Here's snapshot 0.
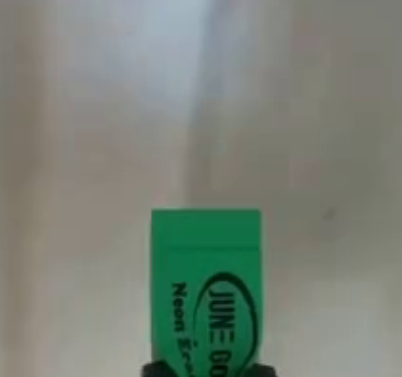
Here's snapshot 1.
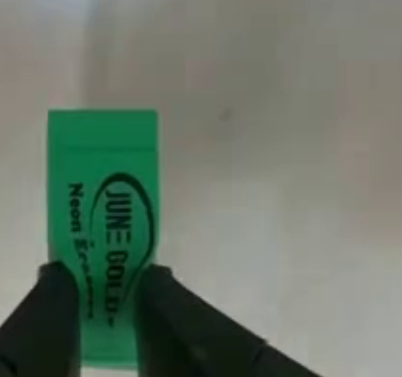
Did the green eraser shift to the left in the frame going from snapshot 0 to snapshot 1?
Yes.
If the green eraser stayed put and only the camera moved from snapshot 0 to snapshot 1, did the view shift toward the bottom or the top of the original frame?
The bottom.
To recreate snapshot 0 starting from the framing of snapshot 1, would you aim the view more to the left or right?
Left.
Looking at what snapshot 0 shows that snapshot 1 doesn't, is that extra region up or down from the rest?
Up.
